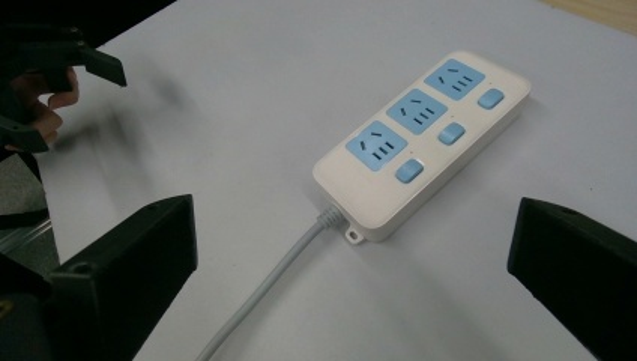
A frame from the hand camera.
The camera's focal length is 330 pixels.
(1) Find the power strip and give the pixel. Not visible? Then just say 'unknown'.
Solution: [422, 142]
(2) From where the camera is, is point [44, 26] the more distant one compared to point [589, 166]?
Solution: yes
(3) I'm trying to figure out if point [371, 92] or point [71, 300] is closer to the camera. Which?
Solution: point [71, 300]
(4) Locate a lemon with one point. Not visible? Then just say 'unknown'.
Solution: unknown
